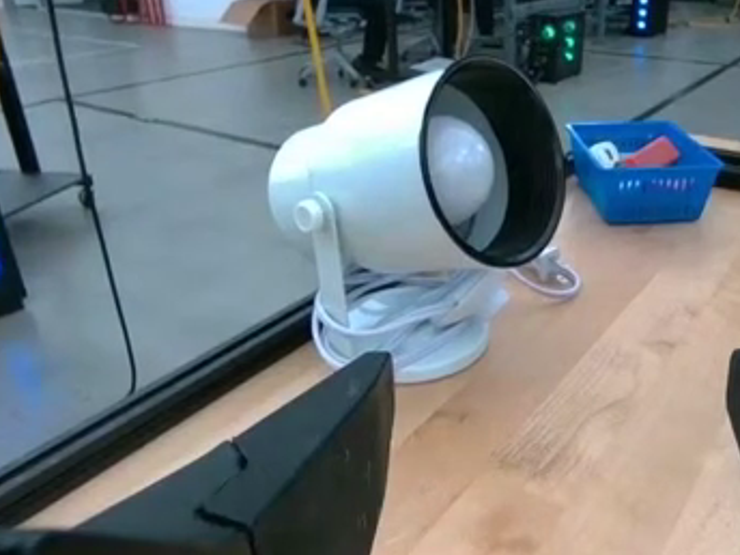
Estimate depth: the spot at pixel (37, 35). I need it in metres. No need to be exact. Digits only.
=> 5.17
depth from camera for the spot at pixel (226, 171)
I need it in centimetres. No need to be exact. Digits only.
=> 339
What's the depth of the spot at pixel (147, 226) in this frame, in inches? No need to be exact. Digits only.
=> 112
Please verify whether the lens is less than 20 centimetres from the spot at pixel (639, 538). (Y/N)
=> N
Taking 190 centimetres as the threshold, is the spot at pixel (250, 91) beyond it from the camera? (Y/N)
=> Y
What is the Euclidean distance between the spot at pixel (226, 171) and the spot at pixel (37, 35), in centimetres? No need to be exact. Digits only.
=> 266
